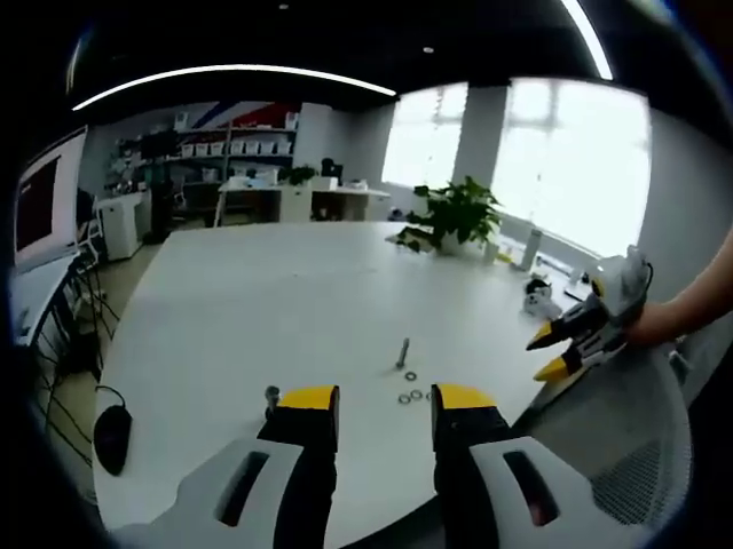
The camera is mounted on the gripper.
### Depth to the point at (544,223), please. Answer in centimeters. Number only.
220.0

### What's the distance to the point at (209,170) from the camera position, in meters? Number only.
3.619

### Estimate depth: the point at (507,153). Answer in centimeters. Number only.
234.4

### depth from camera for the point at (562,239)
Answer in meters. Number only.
2.043

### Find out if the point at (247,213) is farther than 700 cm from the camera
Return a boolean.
False

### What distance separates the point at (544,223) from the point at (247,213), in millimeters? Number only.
4388

